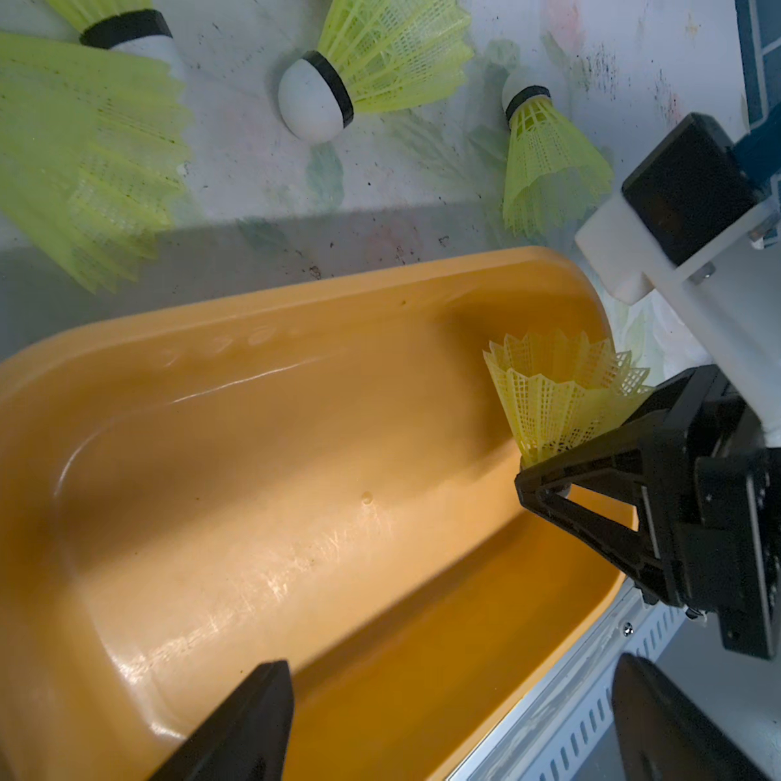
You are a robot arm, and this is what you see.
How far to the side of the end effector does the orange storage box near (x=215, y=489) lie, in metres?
left: 0.091
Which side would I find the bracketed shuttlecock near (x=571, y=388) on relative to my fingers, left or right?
right
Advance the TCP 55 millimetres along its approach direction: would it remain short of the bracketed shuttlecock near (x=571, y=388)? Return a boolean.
True
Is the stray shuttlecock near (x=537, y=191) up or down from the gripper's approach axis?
up
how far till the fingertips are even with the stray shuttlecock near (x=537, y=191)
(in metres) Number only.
0.199
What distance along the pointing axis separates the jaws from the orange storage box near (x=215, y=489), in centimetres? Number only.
7.6
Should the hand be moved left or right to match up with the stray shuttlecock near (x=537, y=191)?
right
